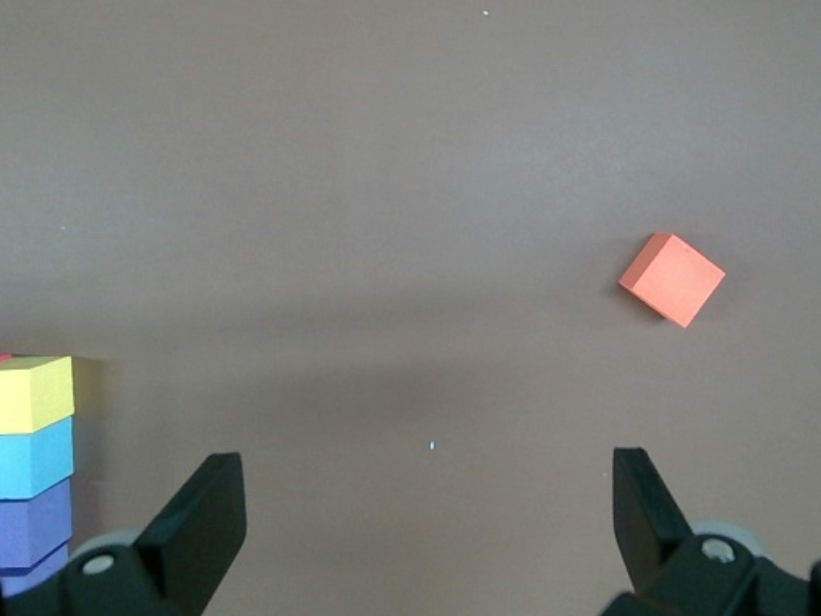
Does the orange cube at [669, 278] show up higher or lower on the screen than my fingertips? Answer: Higher.
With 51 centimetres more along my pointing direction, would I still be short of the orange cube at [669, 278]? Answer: No.
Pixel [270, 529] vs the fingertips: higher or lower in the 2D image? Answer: Lower.
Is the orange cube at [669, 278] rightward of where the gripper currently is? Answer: Yes.
